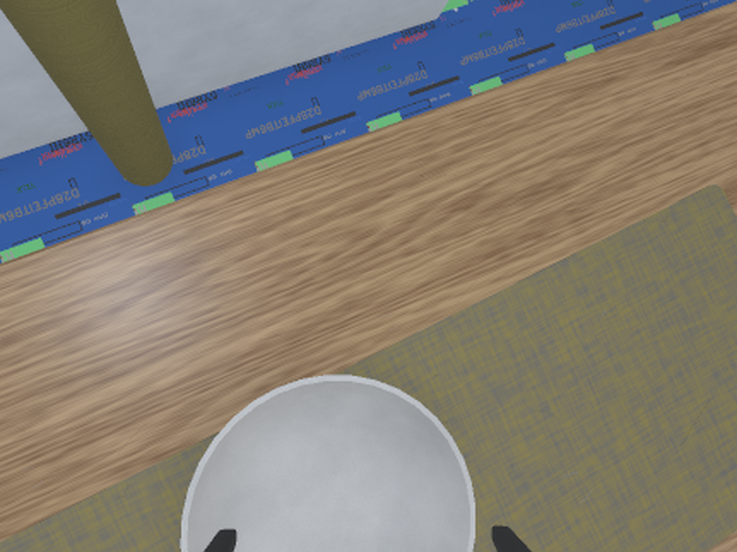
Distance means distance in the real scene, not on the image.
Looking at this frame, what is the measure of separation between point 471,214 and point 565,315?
87mm

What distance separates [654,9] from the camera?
122.4cm

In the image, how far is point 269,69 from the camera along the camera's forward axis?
40.43 inches

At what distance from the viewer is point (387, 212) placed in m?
0.363

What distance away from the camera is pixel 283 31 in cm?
91.3

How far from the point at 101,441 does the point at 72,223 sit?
0.734 metres

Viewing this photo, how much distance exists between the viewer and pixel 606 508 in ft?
1.227

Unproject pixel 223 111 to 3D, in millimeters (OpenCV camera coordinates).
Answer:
(-250, -280, 1017)

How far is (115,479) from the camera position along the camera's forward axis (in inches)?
12.46

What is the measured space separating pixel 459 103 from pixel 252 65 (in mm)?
696

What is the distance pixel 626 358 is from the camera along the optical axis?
38.7cm

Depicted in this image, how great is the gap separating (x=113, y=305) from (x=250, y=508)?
0.134 m

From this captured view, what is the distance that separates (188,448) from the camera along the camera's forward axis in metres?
0.325

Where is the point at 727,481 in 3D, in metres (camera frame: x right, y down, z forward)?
(0.232, 0.133, 0.394)
